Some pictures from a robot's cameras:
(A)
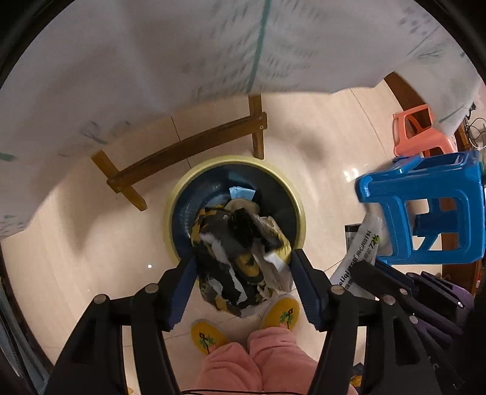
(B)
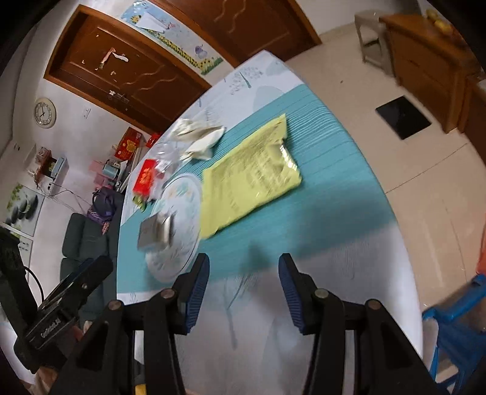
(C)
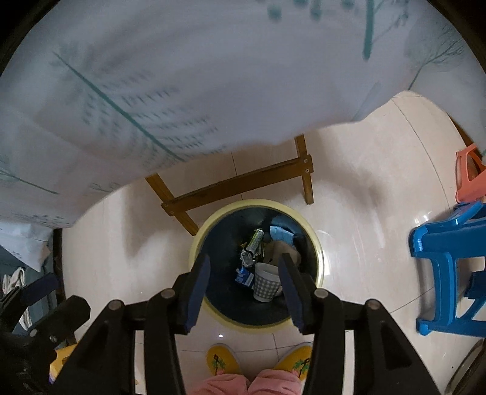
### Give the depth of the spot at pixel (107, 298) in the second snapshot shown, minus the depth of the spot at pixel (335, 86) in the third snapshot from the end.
113.1 centimeters

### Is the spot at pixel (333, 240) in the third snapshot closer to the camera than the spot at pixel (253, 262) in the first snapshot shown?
no

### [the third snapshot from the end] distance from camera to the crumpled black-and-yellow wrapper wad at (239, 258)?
about 10.1 centimeters

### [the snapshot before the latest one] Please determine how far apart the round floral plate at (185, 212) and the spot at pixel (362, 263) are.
about 25.9 centimeters

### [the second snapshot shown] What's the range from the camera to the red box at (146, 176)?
about 37.2 centimeters

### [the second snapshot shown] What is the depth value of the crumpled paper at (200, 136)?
about 28.2 centimeters

